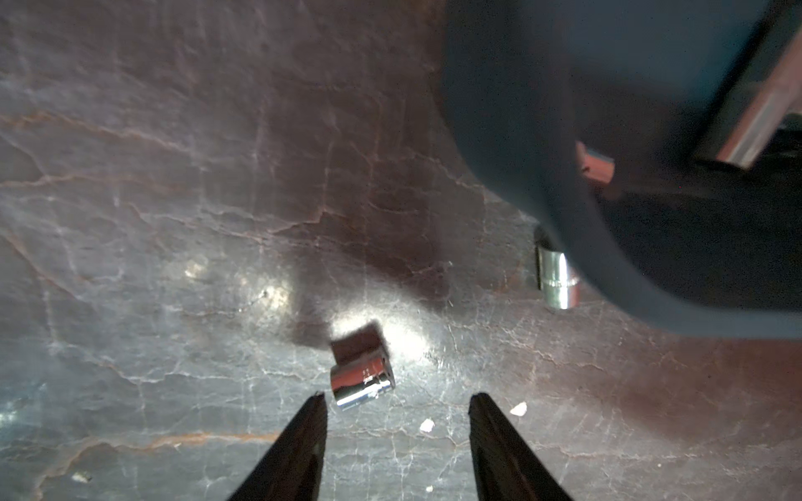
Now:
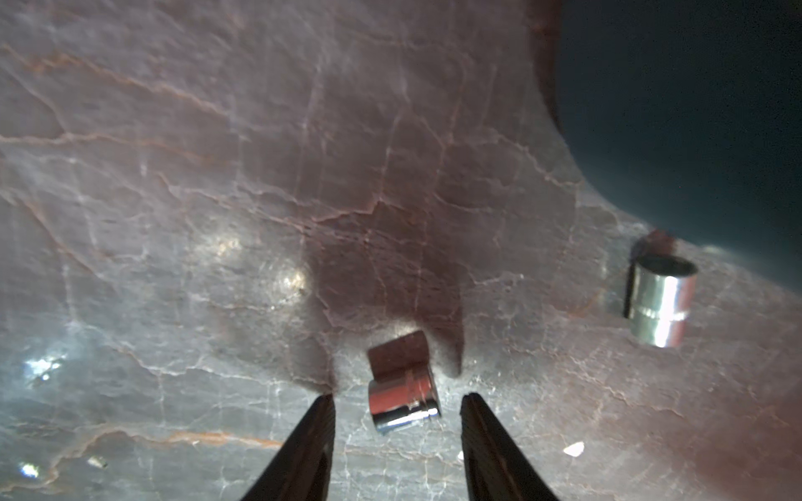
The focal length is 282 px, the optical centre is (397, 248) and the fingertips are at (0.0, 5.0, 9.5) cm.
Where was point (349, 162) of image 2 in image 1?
[295, 182]
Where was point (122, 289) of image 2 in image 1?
[100, 308]
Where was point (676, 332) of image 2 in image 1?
[572, 295]
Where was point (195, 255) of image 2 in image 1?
[167, 271]
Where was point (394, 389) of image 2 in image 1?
[353, 372]
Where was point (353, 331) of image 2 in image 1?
[314, 324]
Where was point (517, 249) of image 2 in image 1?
[443, 241]
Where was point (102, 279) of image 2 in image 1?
[81, 300]
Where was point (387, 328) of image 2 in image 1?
[343, 318]
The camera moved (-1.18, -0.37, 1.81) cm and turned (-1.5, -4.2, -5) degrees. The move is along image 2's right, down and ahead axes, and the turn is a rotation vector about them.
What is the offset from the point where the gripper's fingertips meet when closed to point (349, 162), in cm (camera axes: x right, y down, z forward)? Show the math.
Match in image 1: (295, 182)
Lens distortion: small
Without the rotation = (295, 182) rotated by (1.5, 4.2, 5) degrees = (323, 168)
Shift in x = 323 - 349 = -26 px
Pixels from centre = 323 - 397 = -74 px
Depth = (focal length * move right - pixels from centre * move ahead) / shift = (282 * (-1.18) - (-74) * 1.81) / (-26) = (-332.76 - (-133.94)) / (-26) = -198.82 / (-26) = 7.6 cm
Right of the camera = (x - centre x) * depth / focal length = (349 - 397) * 7.6 / 282 = -1.3 cm
Down from the camera = (y - centre y) * depth / focal length = (162 - 248) * 7.6 / 282 = -2.3 cm
Offset = (right, down, depth) - fingertips = (-1.3, -2.3, 7.6) - (0.0, 5.0, 9.5) = (-1.3, -7.3, -1.9) cm
Would closing now pinch that exact spot? no
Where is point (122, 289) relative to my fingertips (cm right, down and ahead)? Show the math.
Match in image 1: (100, 308)
Lens distortion: small
Without the rotation = (100, 308) rotated by (1.5, 4.2, 5) degrees = (138, 273)
Shift in x = 138 - 122 = 16 px
Pixels from centre = 138 - 397 = -259 px
Depth = (focal length * move right - pixels from centre * move ahead) / shift = (282 * (-1.18) - (-259) * 1.81) / 16 = (-332.76 - (-468.79)) / 16 = 136.03 / 16 = 8.5 cm
Right of the camera = (x - centre x) * depth / focal length = (122 - 397) * 8.5 / 282 = -8.3 cm
Down from the camera = (y - centre y) * depth / focal length = (289 - 248) * 8.5 / 282 = 1.2 cm
Offset = (right, down, depth) - fingertips = (-8.3, 1.2, 8.5) - (0.0, 5.0, 9.5) = (-8.3, -3.8, -1.0) cm
Would closing now pinch that exact spot? no
